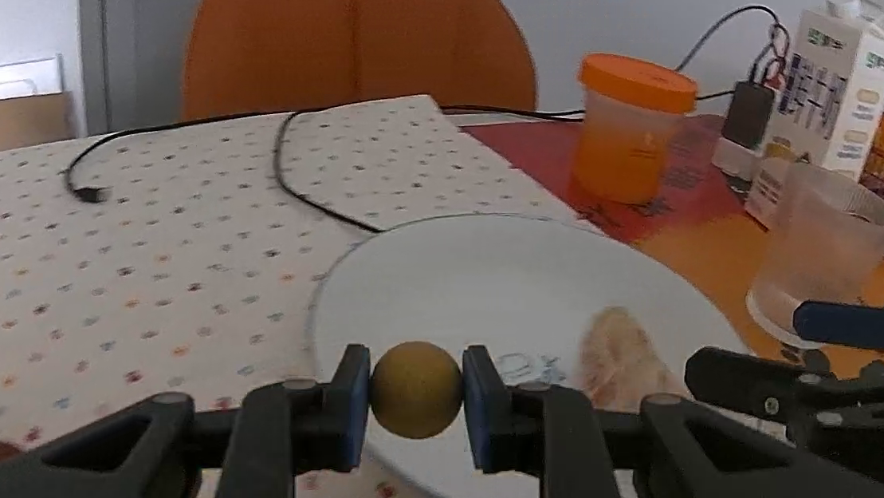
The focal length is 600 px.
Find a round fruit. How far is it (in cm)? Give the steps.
Location: (414, 393)
Edge pixels: (416, 341), (416, 438)
Apparent size = 438 - 341 = 97 px
Physical size ≈ 2.3 cm
Distance = focal length * physical size / apparent size = 600 * 2.3 / 97 = 14.2 cm
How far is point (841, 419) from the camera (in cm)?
11.0
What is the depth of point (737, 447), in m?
0.08
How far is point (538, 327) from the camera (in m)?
0.30
